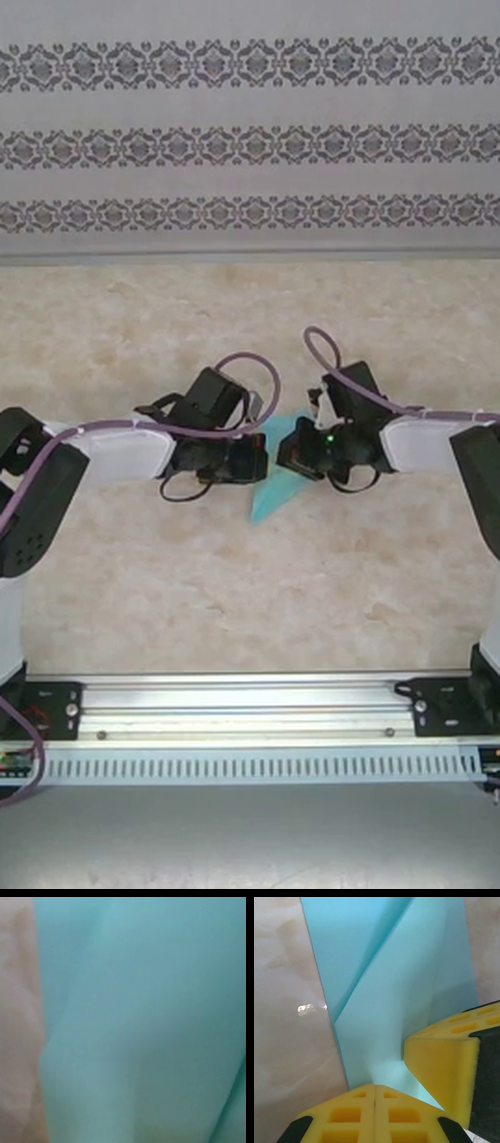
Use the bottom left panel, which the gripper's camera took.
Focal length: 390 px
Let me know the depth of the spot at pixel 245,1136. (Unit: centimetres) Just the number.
7.1
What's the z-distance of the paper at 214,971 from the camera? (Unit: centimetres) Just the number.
6.8
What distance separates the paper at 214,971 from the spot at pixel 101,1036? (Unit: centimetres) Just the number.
3.2
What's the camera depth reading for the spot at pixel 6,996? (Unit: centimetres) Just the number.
11.8
